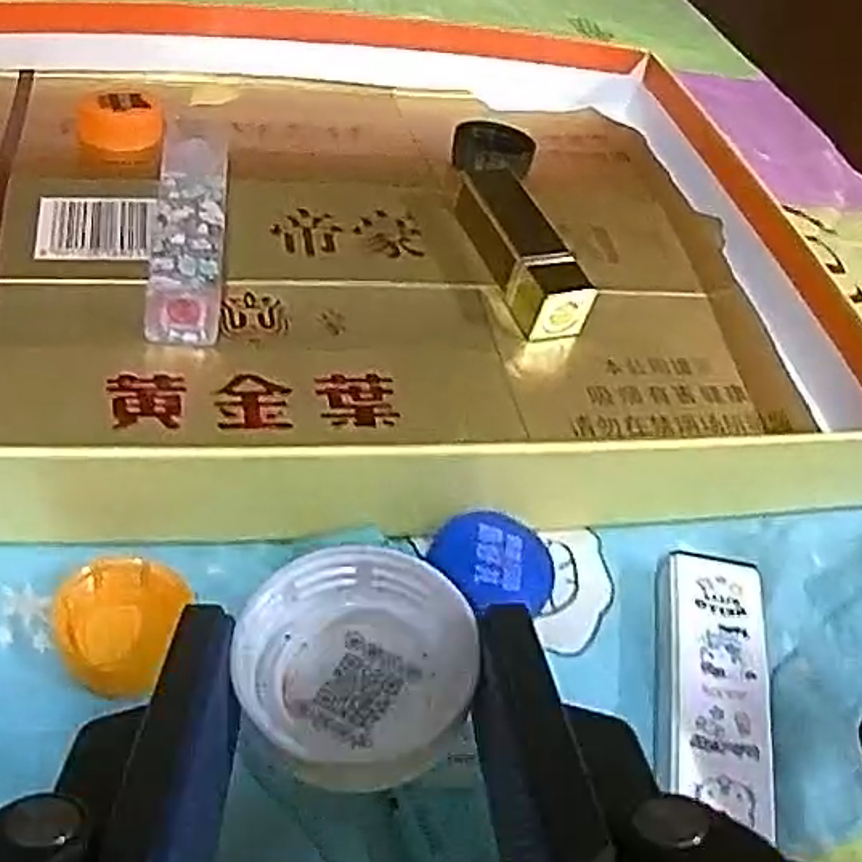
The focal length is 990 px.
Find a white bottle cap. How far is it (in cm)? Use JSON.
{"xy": [357, 666], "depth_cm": 11.9}
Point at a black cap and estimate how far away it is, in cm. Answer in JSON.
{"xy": [493, 145], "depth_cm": 34.5}
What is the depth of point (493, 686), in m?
0.105
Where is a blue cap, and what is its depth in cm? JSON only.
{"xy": [493, 554], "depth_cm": 21.9}
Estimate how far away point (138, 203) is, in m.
0.303
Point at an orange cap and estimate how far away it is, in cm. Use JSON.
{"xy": [119, 121], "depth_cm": 32.3}
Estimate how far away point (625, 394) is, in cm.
28.5
